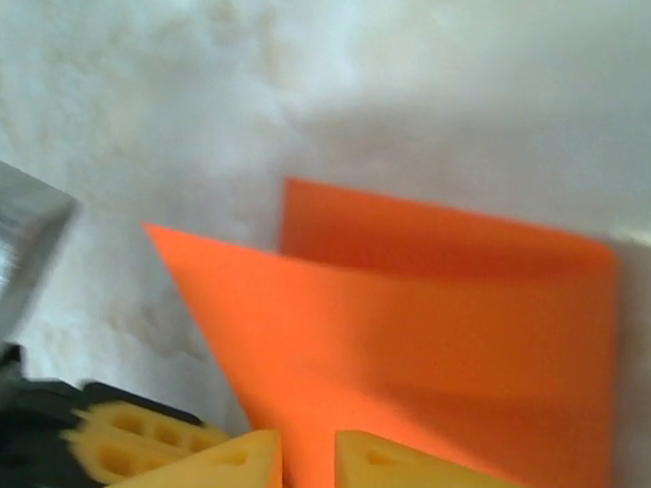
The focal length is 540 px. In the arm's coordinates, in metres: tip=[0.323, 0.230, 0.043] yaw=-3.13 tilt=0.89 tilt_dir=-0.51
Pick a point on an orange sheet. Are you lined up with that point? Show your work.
Orange sheet: pixel (440, 331)
Going straight down, the gripper lands at: (422, 408)
Gap right in the picture ≈ 0.005 m
Gap up in the picture ≈ 0.018 m
Picture right, in the arm's axes = (cos(yaw), sin(yaw)) = (cos(-3.13), sin(-3.13)) = (-1.000, -0.012)
Picture up, in the arm's axes = (-sin(yaw), cos(yaw)) = (0.012, -1.000)
Move = gap right · picture right + gap up · picture up = 0.005 · (-1.000, -0.012) + 0.018 · (0.012, -1.000) = (-0.005, -0.018) m
New position = tip + move = (0.323, 0.230) + (-0.005, -0.018) = (0.318, 0.212) m
Length of the move = √((-0.005)² + (-0.018)²) = 0.019 m
Lined up (within 0.02 m)? 0.019 < 0.02, so yes
